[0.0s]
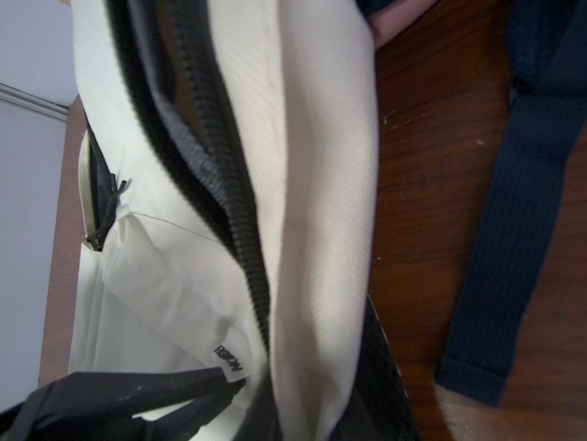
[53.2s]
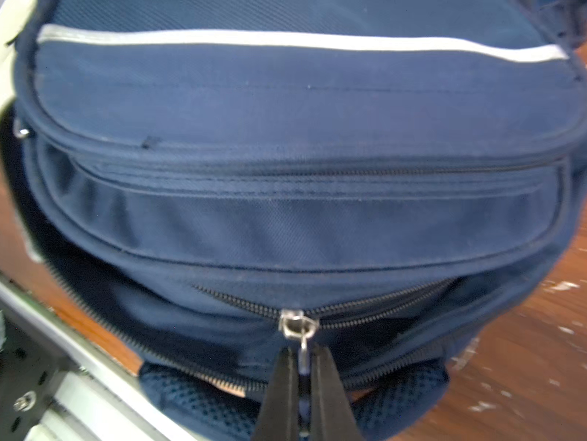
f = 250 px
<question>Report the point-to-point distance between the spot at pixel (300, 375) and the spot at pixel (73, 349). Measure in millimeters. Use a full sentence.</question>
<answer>Measured in 3D, the distance from the spot at pixel (300, 375) to the spot at pixel (73, 349) is 279 millimetres.</answer>
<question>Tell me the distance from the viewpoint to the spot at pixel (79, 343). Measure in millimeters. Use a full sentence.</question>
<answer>The spot at pixel (79, 343) appears at a camera distance of 238 millimetres.</answer>
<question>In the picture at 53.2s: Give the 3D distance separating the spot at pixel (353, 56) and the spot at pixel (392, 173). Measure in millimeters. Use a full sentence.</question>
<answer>As the crow flies, the spot at pixel (353, 56) to the spot at pixel (392, 173) is 47 millimetres.</answer>
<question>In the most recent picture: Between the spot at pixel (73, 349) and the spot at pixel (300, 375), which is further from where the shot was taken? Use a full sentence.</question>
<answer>Of the spot at pixel (300, 375) and the spot at pixel (73, 349), the more distant from the viewpoint is the spot at pixel (73, 349).</answer>
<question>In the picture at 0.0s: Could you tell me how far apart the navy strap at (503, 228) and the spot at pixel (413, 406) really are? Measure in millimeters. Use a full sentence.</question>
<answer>The distance of the navy strap at (503, 228) from the spot at pixel (413, 406) is about 100 millimetres.</answer>
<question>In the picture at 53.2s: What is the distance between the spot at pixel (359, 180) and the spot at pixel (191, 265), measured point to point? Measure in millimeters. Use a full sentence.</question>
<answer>The Euclidean distance from the spot at pixel (359, 180) to the spot at pixel (191, 265) measures 62 millimetres.</answer>
